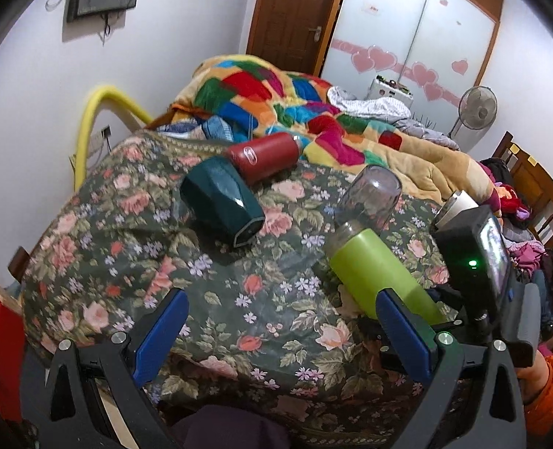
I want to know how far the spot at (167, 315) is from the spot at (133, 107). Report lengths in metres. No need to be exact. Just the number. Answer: 1.40
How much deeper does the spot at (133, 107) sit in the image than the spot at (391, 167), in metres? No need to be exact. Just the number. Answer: 0.37
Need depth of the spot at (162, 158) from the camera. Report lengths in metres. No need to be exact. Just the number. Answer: 0.45
